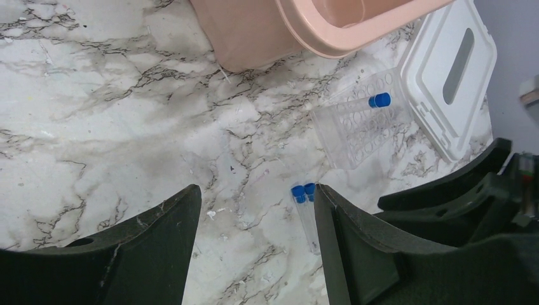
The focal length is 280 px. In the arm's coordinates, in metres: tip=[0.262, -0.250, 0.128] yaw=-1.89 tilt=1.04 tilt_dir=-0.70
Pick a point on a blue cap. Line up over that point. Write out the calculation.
Blue cap: at (379, 101)
Going straight down, the gripper lands at: (195, 183)
Offset right in the picture ≈ 0.143 m
Offset up in the picture ≈ 0.075 m
Picture right, in the arm's axes = (cos(yaw), sin(yaw)) = (cos(-1.89), sin(-1.89)) = (-0.314, -0.949)
Picture up, in the arm's axes = (-sin(yaw), cos(yaw)) = (0.949, -0.314)
Move = offset right × picture right + offset up × picture up = 0.143 × (-0.314, -0.949) + 0.075 × (0.949, -0.314) = (0.026, -0.159) m
Target = tip + move = (0.262, -0.250) + (0.026, -0.159) = (0.288, -0.409) m
Distance to move = √(0.026² + (-0.159)²) = 0.161 m
Lined up to begin with (within 0.02 m)? 0.161 ≥ 0.02, so no
